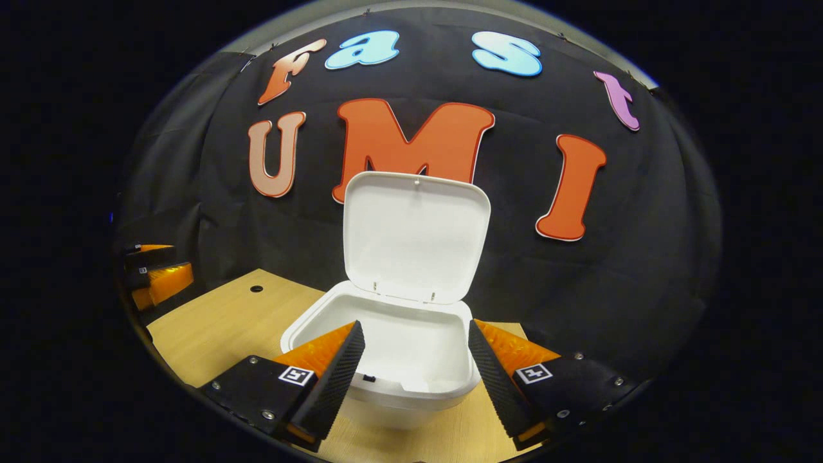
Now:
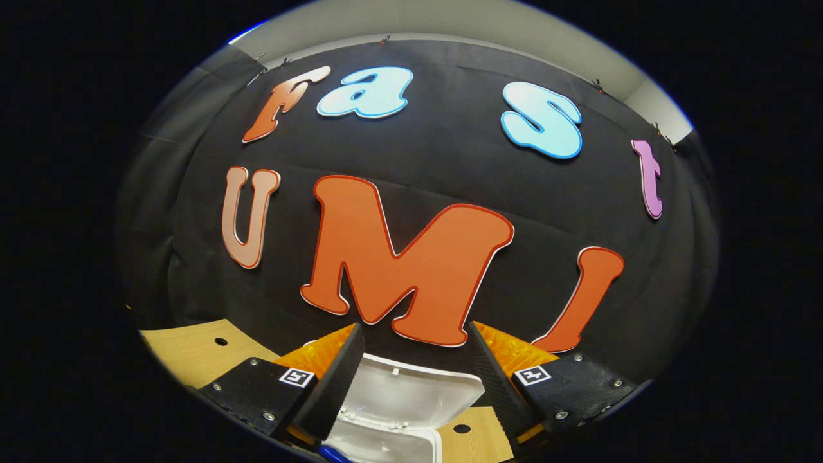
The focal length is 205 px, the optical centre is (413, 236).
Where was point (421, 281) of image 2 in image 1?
[430, 159]
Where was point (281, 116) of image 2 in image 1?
[292, 78]
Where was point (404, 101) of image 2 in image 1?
[396, 51]
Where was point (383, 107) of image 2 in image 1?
[381, 56]
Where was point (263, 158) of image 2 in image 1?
[284, 107]
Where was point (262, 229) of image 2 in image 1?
[293, 156]
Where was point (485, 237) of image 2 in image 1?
[473, 122]
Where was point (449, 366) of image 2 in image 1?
hidden
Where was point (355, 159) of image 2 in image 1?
[367, 88]
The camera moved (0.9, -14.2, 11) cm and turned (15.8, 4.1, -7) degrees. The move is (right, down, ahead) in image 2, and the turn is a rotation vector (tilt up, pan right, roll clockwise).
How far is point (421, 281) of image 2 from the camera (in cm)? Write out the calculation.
In image 1: (430, 159)
Lens distortion: too large to triangulate
Depth ≈ 32.3 cm
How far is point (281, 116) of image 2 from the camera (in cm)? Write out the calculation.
In image 1: (292, 78)
Lens distortion: too large to triangulate
Depth ≈ 36.7 cm
